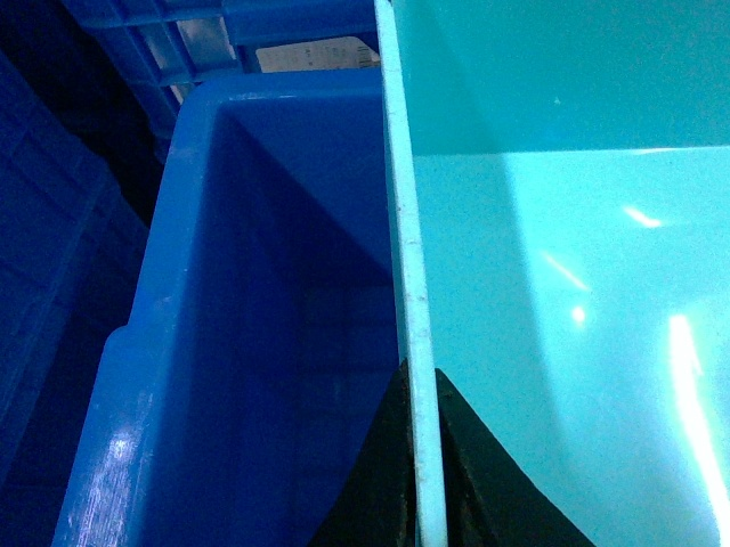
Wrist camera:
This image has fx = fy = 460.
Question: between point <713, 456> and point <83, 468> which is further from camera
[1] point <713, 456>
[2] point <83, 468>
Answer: 1

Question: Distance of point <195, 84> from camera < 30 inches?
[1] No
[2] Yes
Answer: 2

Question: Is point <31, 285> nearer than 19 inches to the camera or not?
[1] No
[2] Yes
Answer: 2

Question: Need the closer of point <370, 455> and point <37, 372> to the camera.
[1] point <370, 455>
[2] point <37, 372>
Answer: 1

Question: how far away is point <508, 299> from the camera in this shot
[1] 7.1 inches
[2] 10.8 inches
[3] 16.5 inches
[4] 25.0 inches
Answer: 1

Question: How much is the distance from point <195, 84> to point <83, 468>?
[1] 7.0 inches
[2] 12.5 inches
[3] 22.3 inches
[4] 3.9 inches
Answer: 2

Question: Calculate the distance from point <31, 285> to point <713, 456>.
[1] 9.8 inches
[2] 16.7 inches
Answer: 2

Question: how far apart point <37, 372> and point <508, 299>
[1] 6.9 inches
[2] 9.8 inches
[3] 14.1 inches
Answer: 3

